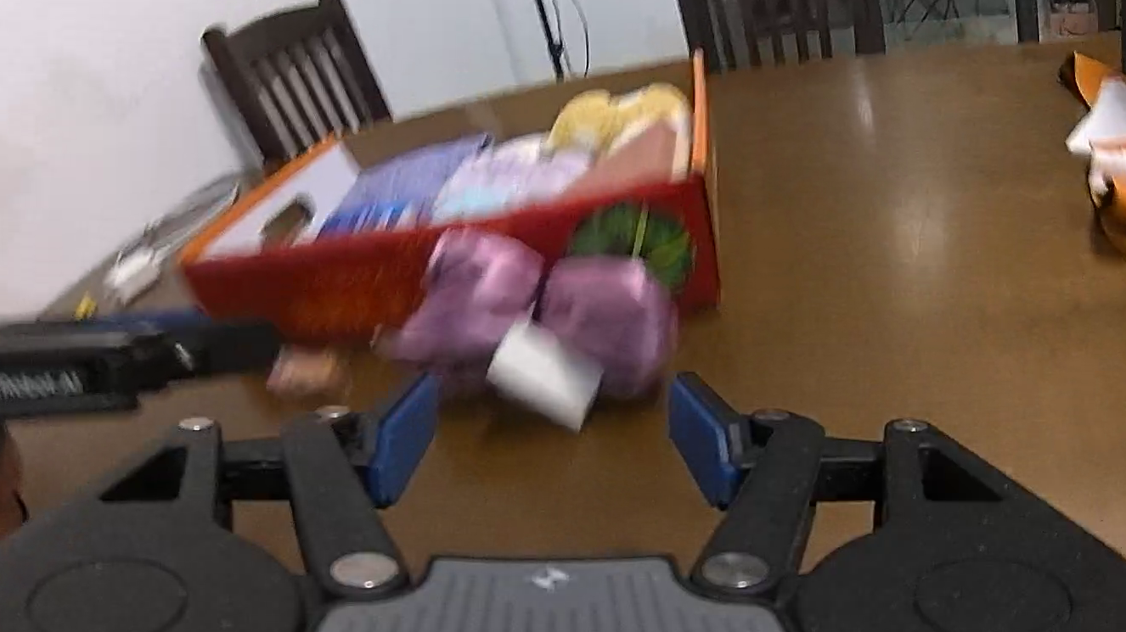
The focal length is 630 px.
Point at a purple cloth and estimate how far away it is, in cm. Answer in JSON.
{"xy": [605, 307], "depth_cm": 23.2}
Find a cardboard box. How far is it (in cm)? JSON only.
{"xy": [340, 284], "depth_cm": 32.6}
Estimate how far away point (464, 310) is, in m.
0.25
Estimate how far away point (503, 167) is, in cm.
42.0
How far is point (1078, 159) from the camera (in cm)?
29.8
